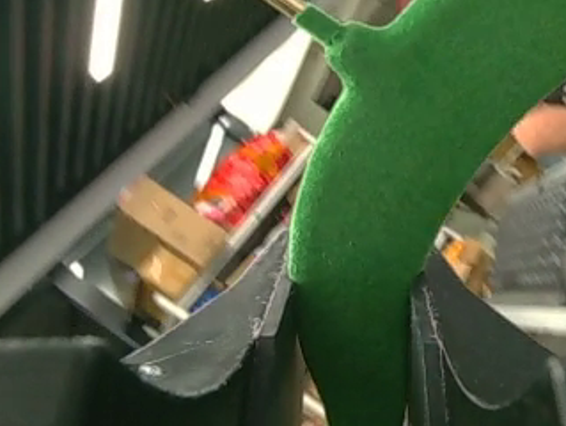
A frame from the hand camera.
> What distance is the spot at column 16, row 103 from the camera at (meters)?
approximately 3.348 meters
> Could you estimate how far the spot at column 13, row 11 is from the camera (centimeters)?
approximately 292.0 centimeters
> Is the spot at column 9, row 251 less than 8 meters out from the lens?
yes
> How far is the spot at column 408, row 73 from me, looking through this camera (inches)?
approximately 3.9 inches
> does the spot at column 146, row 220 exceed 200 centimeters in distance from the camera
yes
